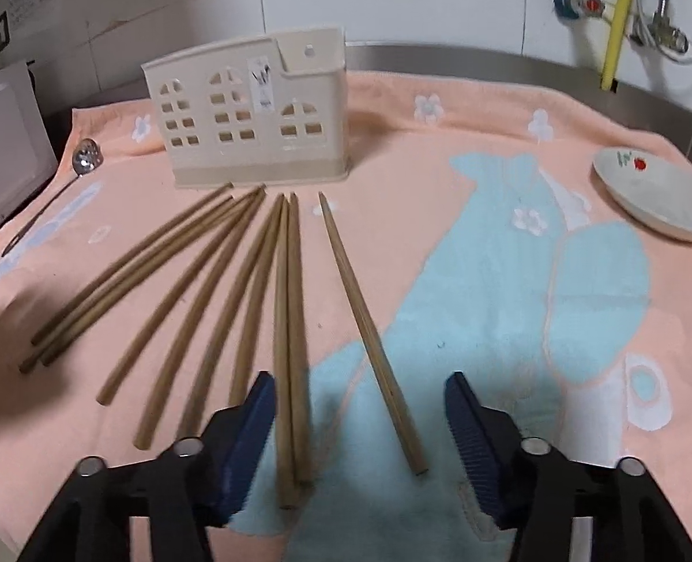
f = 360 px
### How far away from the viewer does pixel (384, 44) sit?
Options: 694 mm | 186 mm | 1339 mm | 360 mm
360 mm

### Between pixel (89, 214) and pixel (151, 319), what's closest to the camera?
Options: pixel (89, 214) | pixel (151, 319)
pixel (151, 319)

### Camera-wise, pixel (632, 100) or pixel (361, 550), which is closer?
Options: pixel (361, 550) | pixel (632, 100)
pixel (361, 550)

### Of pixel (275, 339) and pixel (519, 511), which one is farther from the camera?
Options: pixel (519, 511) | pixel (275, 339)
pixel (275, 339)

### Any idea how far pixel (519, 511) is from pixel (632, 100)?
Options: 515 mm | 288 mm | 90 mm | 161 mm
515 mm

